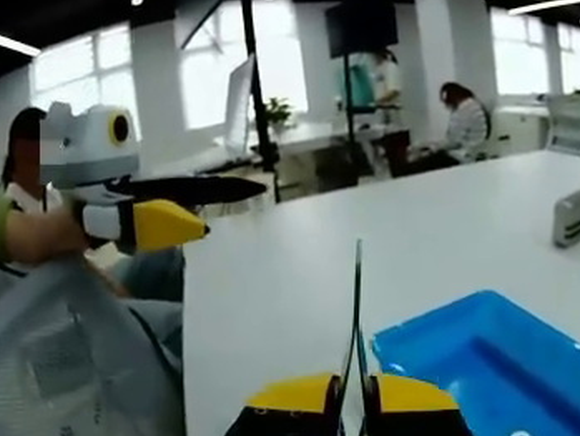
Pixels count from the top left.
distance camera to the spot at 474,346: 26 cm
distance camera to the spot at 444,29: 339 cm
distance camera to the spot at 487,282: 36 cm
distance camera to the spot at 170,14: 375 cm
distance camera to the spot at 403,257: 46 cm
